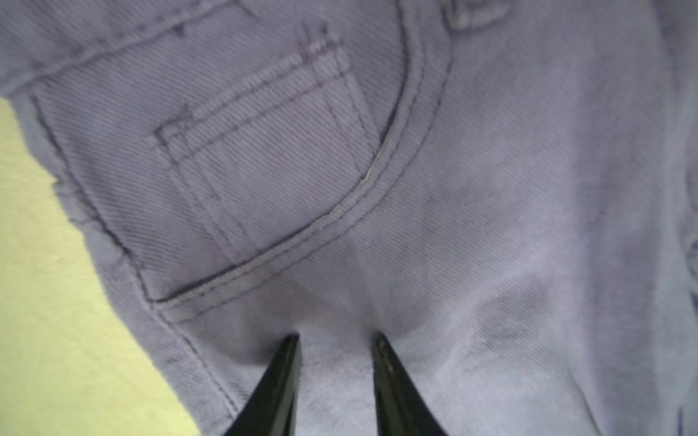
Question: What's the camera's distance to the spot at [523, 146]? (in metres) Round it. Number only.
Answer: 0.08

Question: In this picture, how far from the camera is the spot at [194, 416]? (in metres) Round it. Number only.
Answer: 0.10

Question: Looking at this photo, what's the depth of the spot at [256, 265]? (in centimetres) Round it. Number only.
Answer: 8

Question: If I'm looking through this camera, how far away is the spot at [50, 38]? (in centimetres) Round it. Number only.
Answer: 6

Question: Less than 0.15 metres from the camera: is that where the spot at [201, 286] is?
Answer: Yes.

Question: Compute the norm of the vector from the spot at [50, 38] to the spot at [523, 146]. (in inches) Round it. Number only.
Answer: 5

